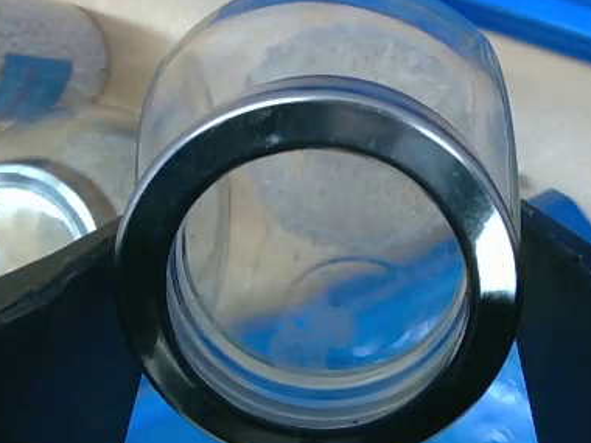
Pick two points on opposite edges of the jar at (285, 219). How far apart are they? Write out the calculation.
Physical span: about 6.6 cm
Opposite edges: (123, 219), (515, 219)
Apparent span = 515 - 123 = 392 px
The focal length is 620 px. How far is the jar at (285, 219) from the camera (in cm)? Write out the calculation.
Distance = focal length * physical span / apparent span = 620 * 6.6 / 392 = 10.4 cm
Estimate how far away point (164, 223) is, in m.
0.10
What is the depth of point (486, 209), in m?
0.10
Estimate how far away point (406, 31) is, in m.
0.12
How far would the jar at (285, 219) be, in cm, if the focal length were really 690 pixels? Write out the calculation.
Distance = focal length * physical span / apparent span = 690 * 6.6 / 392 = 11.6 cm
